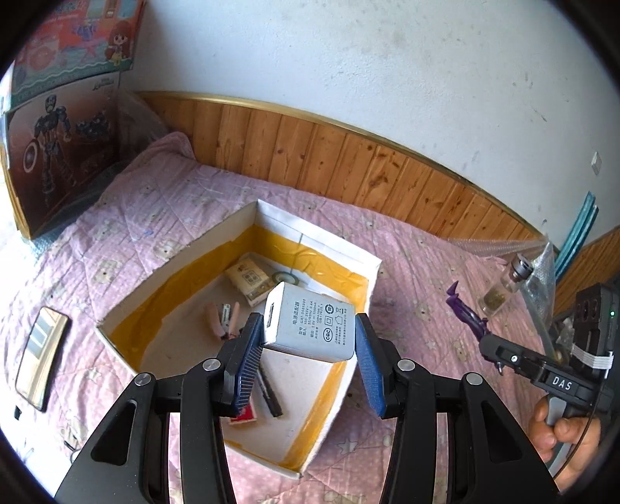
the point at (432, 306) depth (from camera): 47.7 cm
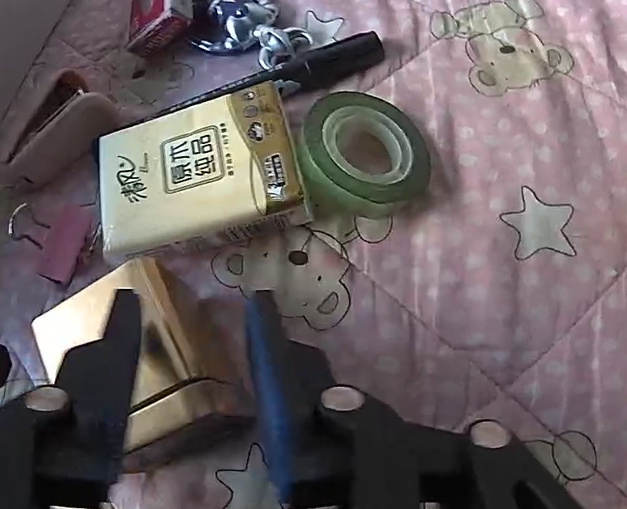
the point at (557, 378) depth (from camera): 14.5 cm
